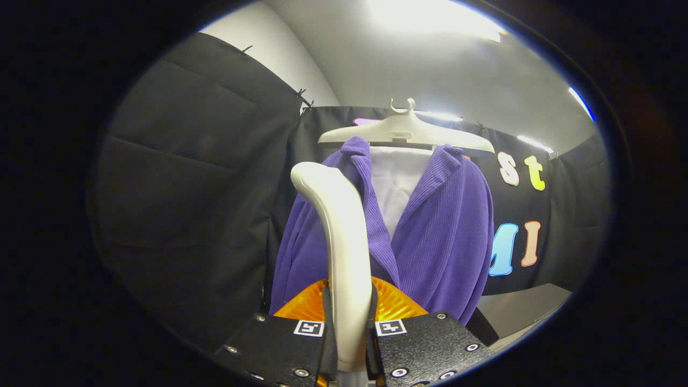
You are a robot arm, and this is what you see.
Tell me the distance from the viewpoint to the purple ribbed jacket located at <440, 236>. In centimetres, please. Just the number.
22.2
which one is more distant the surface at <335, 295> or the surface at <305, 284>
surface at <305, 284>
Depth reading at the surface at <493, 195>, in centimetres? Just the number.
66.4
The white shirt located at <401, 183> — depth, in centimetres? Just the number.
28.1
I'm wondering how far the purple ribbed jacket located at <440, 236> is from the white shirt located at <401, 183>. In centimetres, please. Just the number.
11.7
